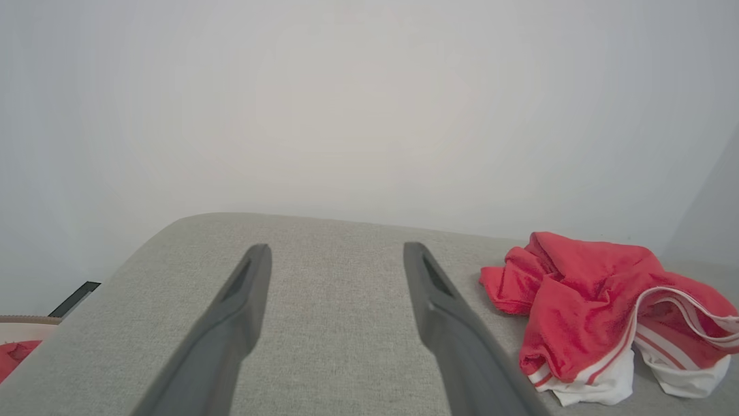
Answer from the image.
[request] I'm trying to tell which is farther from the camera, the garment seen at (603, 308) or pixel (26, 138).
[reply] pixel (26, 138)
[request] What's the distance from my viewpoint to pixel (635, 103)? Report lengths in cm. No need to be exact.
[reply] 65 cm
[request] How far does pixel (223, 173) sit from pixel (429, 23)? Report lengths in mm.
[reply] 480 mm
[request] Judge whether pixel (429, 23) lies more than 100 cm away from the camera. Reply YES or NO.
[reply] NO
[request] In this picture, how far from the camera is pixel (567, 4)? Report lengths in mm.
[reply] 576 mm
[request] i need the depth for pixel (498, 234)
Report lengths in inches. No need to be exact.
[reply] 30 in
